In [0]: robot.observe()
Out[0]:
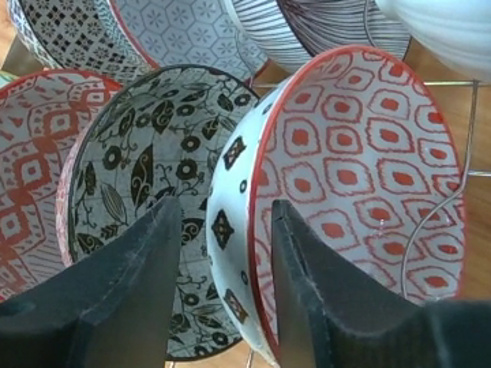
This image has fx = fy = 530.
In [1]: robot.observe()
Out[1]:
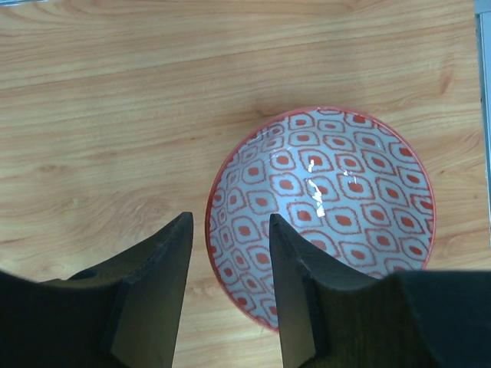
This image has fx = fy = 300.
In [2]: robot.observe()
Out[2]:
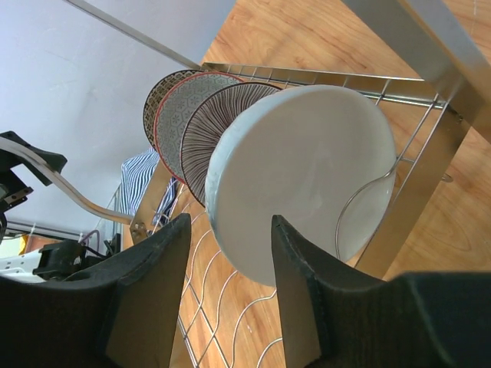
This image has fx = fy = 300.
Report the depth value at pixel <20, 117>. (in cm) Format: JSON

{"estimate_cm": 72.6}

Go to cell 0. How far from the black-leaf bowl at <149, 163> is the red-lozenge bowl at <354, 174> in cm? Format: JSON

{"estimate_cm": 9.7}

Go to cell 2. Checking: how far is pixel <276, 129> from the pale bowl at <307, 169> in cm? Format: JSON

{"estimate_cm": 3.4}

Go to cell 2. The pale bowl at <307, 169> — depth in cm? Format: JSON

{"estimate_cm": 16.3}

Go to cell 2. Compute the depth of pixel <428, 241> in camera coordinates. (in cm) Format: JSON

{"estimate_cm": 19.9}

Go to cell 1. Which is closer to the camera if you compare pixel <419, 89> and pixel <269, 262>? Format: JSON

{"estimate": "pixel <269, 262>"}

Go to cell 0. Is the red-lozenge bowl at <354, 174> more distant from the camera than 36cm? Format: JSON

{"estimate": false}

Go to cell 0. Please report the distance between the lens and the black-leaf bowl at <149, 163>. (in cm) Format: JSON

{"estimate_cm": 25.2}

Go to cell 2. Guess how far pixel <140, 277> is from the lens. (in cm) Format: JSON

{"estimate_cm": 7.5}

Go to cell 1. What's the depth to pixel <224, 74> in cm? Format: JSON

{"estimate_cm": 19.4}

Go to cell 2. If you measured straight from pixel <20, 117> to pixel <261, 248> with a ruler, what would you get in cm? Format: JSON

{"estimate_cm": 81.5}

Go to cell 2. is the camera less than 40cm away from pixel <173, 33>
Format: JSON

{"estimate": false}

